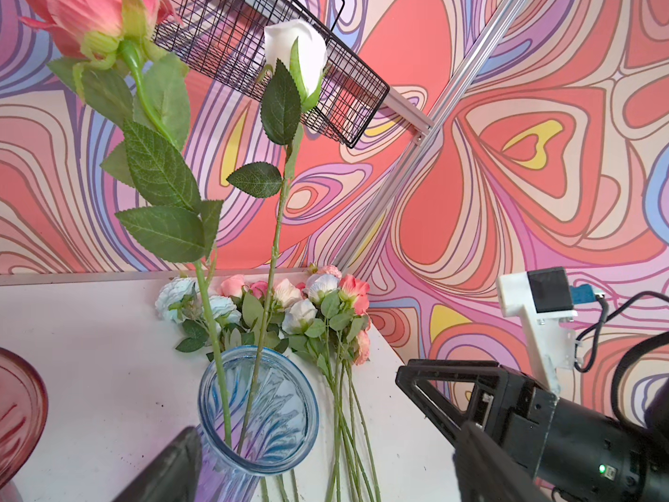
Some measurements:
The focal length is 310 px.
<question>If the vase seen at [283, 420] and the green stem seen at [127, 51] are sorted by x with reverse=True, which ends up last, the vase seen at [283, 420] or the green stem seen at [127, 51]?</question>
<answer>the green stem</answer>
<question>Suppose scene points in front of the lens get negative z values. Which object's z is the maximum of the two, the vase seen at [283, 420] or the green stem seen at [127, 51]?</question>
<answer>the green stem</answer>
<question>Would the vase seen at [283, 420] need a longer hook than the green stem seen at [127, 51] to pull it in to the camera?</question>
<answer>yes</answer>
<question>Working rightmost-first in the camera view, which should be grasped before the other, the green stem seen at [127, 51] or the vase seen at [283, 420]?</question>
<answer>the vase</answer>
